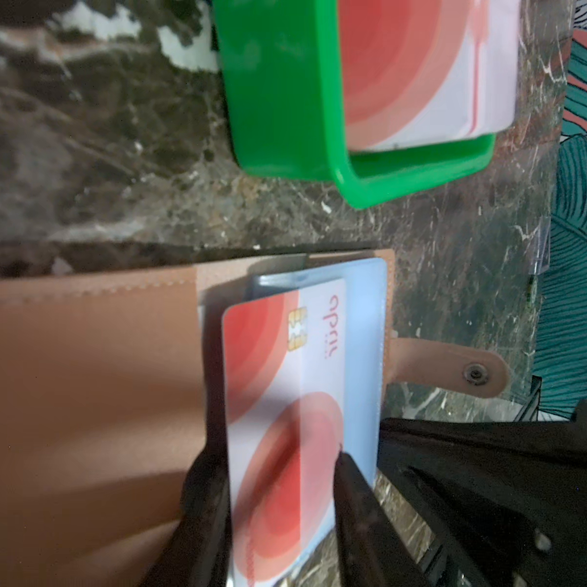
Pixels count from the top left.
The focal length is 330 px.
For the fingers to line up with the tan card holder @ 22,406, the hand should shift 48 mm to the left.
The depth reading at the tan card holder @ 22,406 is 61 mm.
